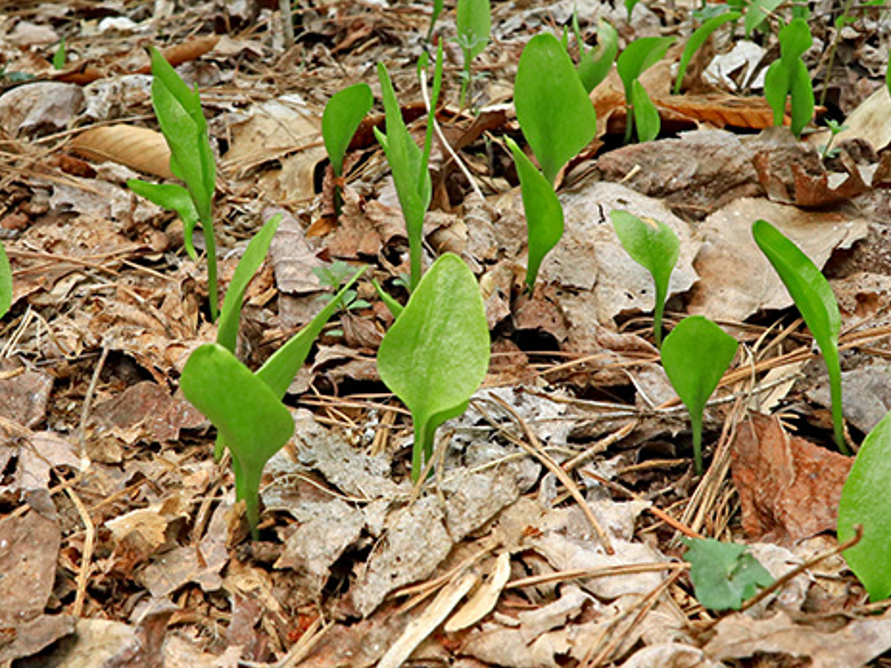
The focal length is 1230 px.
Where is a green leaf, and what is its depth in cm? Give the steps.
Pixel: (436, 352)
Edge pixels: (413, 478), (454, 256)
Apparent span = sqrt((454 - 413)**2 + (478 - 256)**2) = 226 px
Actual span ~ 5.9 cm
Depth = focal length * actual span / apparent span = 1230 * 5.9 / 226 = 32.1 cm
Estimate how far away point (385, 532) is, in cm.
32.4
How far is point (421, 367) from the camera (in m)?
0.324
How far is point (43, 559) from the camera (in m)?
0.321
